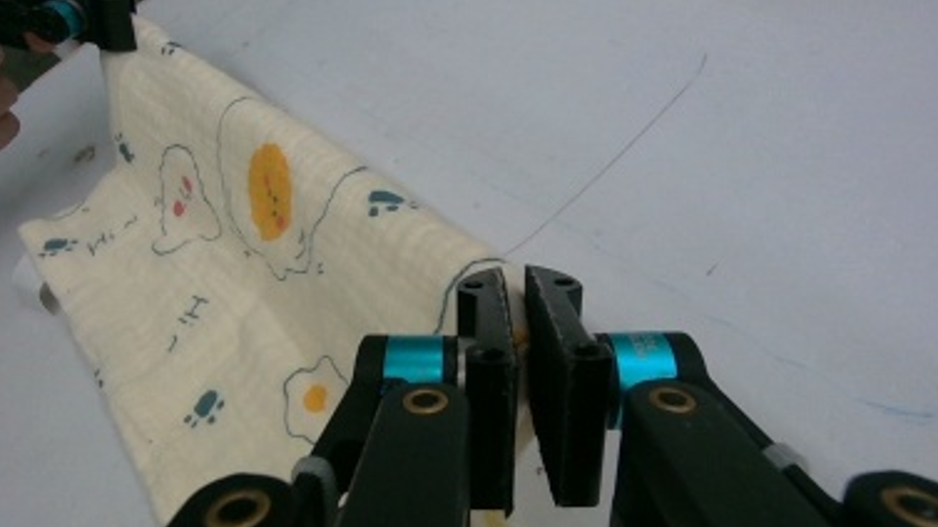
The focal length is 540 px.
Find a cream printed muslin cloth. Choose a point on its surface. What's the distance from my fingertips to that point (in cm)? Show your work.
Where the fingertips would meet: pixel (499, 326), depth ≈ 11.2 cm
Cream printed muslin cloth: pixel (242, 252), depth ≈ 22.7 cm
Ahead = object depth - fingertip depth = 22.7 - 11.2 = 11.5 cm
Right of the fingertips ≈ -9.9 cm
Down from the fingertips ≈ -2.5 cm
Total distance = sqrt(ahead^2 + right^2 + down^2) = sqrt(11.5^2 + (-9.9)^2 + (-2.5)^2) = 15.4 cm
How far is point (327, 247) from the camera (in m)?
0.176
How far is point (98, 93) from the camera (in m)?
0.396
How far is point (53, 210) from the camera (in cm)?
32.2
